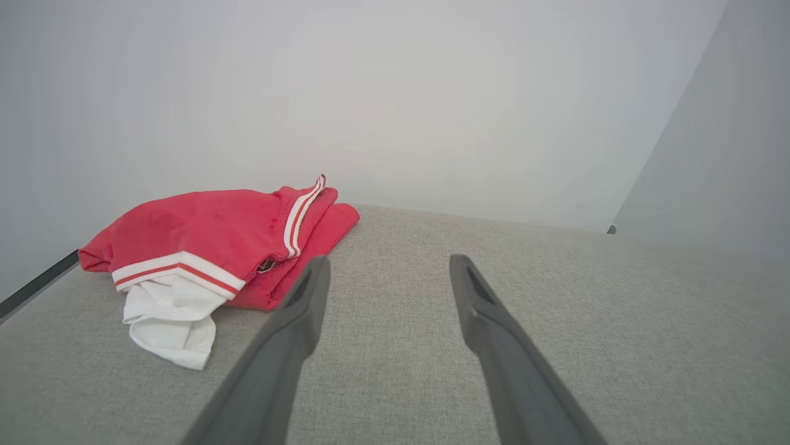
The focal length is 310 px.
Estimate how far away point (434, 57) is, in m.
0.572
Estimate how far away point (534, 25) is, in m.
0.551
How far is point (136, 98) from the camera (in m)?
0.598
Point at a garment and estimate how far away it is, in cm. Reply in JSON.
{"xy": [203, 240], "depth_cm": 23.7}
